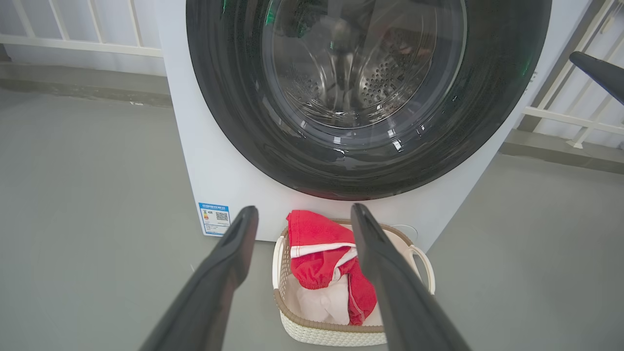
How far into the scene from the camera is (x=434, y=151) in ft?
1.408

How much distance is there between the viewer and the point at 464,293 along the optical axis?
65.8cm

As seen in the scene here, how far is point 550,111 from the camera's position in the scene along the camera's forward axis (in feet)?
3.872

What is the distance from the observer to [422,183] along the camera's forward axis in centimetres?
45.1

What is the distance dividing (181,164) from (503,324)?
104.2cm

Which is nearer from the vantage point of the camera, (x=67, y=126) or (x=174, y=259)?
(x=174, y=259)

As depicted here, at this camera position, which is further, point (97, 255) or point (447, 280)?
point (447, 280)

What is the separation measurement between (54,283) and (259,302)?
1.305 ft

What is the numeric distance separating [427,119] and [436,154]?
67 millimetres

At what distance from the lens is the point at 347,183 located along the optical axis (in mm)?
468

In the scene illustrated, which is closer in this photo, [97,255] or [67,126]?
[97,255]

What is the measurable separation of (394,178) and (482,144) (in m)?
0.156

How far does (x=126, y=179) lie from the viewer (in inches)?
25.51

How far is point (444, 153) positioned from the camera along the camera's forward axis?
1.396 feet

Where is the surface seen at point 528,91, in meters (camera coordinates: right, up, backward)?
(0.340, 0.149, -0.357)

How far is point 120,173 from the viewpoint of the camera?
65.7 centimetres

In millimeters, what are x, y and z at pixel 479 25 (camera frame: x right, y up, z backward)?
(233, 226, -318)

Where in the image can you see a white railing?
(78,44)
